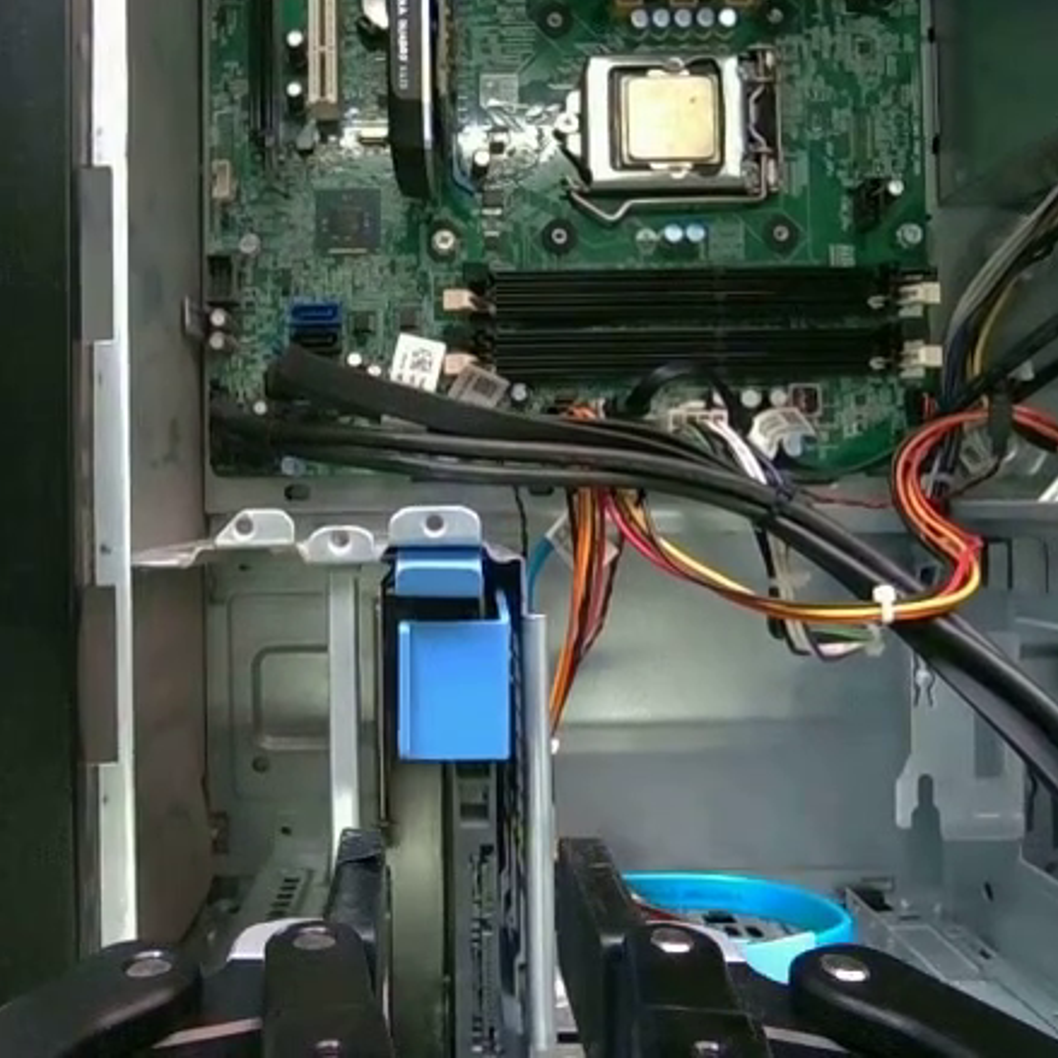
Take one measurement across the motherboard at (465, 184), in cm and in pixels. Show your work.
True span ≈ 24.4 cm
Edge pixels: (208, 184), (924, 184)
Span in the image = 924 - 208 = 716 px
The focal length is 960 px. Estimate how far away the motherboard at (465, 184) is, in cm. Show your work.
Distance from the camera = focal length * true span / span in the image = 960 * 24.4 / 716 = 32.7 cm
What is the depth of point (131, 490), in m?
0.17
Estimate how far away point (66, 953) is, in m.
0.17
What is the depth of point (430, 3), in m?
0.26
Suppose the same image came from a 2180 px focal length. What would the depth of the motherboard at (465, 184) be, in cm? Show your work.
Distance from the camera = focal length * true span / span in the image = 2180 * 24.4 / 716 = 74.3 cm
